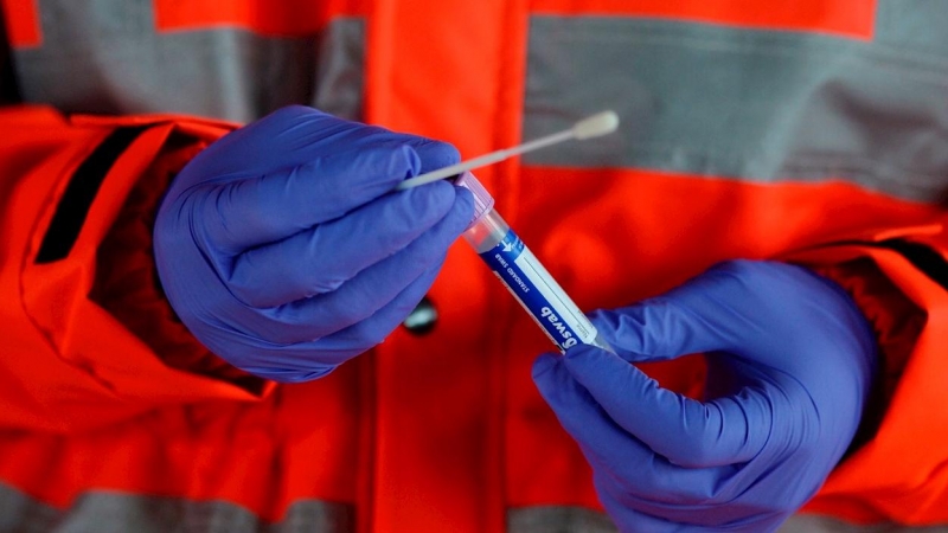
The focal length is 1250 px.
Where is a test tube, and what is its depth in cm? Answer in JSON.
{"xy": [525, 274], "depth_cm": 45.3}
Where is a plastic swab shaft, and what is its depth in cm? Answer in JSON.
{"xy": [494, 156], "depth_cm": 39.6}
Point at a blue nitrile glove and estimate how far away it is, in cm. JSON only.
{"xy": [303, 239], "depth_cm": 43.4}
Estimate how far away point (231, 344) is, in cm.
47.2
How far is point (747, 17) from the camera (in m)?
0.499
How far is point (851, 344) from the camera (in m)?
0.496
